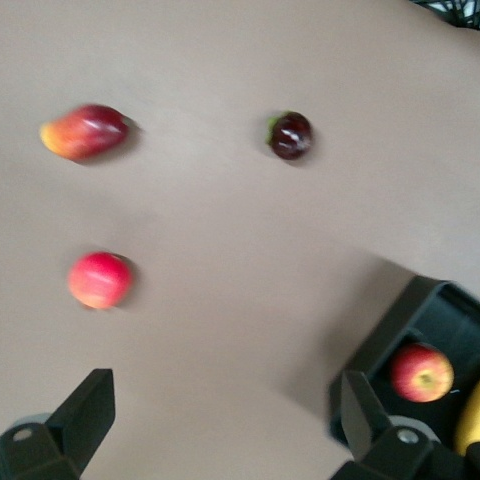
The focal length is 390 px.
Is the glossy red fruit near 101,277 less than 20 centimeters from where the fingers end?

No.

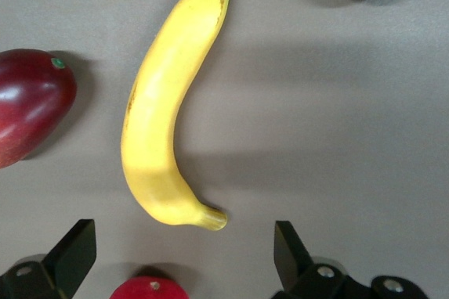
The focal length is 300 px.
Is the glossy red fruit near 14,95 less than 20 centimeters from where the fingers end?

Yes.

